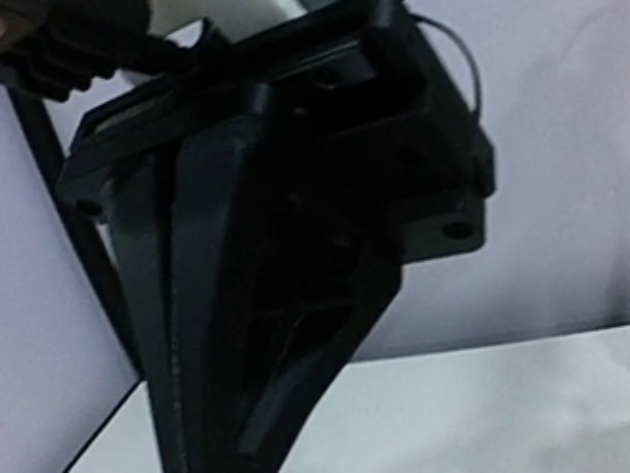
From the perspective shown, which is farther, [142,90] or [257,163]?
[142,90]

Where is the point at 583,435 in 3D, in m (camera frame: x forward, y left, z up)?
(0.507, -0.224, -0.170)

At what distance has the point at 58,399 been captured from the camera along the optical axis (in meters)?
0.77

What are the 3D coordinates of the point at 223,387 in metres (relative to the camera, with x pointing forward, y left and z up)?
(0.133, 0.019, -0.031)

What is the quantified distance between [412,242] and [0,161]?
726 millimetres

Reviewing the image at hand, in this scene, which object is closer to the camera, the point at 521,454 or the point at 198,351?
the point at 198,351

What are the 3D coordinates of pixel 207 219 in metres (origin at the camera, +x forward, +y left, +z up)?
(0.133, 0.022, 0.003)

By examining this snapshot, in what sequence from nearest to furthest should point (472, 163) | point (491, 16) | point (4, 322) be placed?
point (472, 163) → point (491, 16) → point (4, 322)

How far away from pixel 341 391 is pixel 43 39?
636 millimetres

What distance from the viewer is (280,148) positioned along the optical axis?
139mm

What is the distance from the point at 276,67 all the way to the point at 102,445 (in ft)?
2.38

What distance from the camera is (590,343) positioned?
614 mm

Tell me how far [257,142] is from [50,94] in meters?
0.04

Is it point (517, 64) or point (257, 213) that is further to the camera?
point (517, 64)

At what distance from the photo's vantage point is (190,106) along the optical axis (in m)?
0.15

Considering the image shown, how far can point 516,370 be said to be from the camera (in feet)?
2.05

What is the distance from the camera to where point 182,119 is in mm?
147

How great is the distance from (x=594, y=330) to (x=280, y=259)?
56.5cm

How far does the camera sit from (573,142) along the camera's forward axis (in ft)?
2.00

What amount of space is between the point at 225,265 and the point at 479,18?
53.3 centimetres

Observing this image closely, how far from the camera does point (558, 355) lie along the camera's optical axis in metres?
0.62

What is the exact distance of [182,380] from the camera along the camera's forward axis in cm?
13.0

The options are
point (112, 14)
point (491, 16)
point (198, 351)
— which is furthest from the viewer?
point (491, 16)
